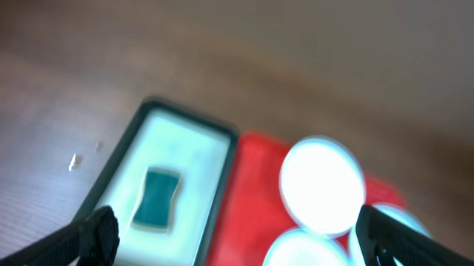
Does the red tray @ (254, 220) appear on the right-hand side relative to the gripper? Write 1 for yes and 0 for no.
1

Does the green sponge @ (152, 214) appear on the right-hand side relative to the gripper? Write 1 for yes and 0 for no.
0

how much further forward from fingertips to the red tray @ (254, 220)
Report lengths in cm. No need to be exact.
about 24 cm

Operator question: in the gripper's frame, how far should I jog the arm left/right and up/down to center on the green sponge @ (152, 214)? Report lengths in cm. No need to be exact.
13 cm left; 20 cm down

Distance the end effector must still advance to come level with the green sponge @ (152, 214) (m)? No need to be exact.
about 0.21 m

